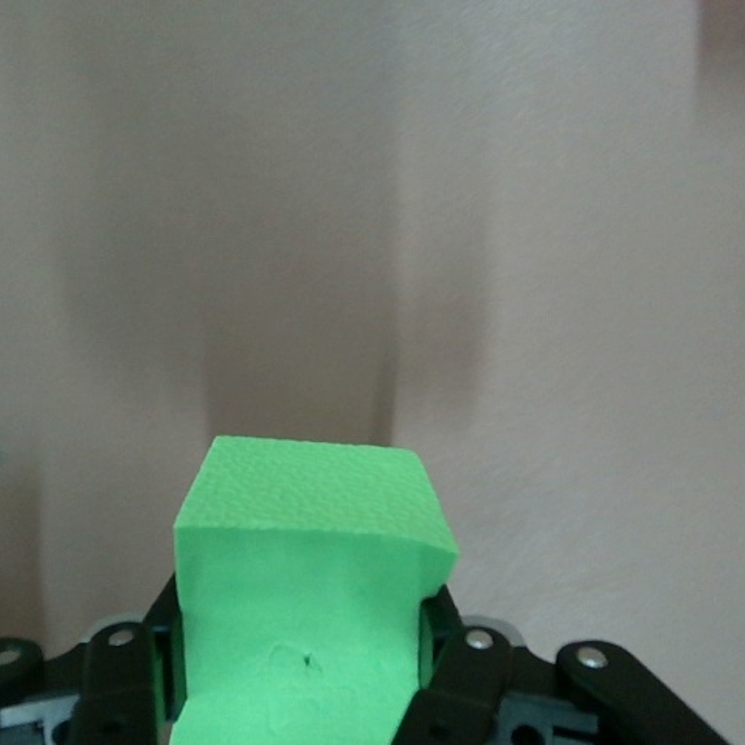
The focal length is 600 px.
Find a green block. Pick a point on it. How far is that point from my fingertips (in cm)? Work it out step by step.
Where the fingertips would meet: pixel (310, 606), depth ~ 16.4 cm
Green block: pixel (314, 544), depth ~ 12.6 cm
Forward = object depth - fingertip depth = 12.6 - 16.4 = -3.8 cm
Right of the fingertips ~ 0.3 cm
Down from the fingertips ~ -2.8 cm
Straight-line distance = sqrt(forward**2 + right**2 + down**2) = sqrt((-3.8)**2 + 0.3**2 + (-2.8)**2) = 4.7 cm
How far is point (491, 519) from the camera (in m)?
0.21
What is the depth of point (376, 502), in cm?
14.0
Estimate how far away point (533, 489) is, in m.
0.21
